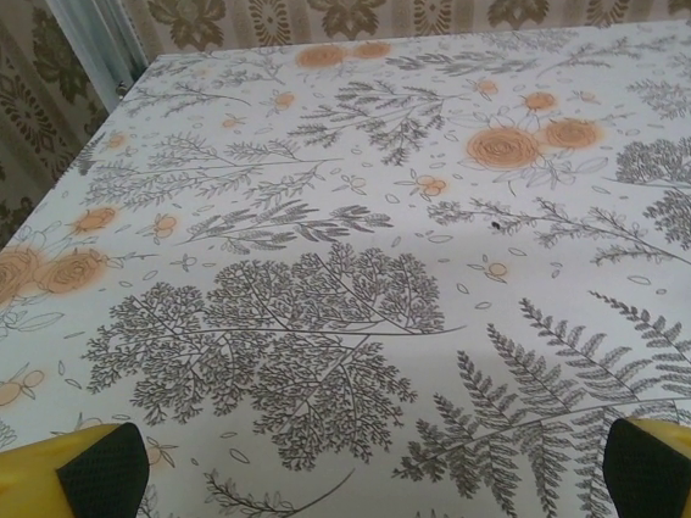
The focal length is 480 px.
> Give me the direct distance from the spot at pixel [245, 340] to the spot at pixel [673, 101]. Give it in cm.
It's about 28.4 centimeters.
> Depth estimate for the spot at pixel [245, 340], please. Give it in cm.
Looks like 20.4 centimeters.
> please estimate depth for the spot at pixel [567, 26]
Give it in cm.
Roughly 39.0 centimeters from the viewpoint.
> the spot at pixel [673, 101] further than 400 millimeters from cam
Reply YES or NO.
NO
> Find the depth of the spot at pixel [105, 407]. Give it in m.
I'd estimate 0.192 meters.
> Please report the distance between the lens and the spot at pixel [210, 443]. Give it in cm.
Roughly 17.5 centimeters.
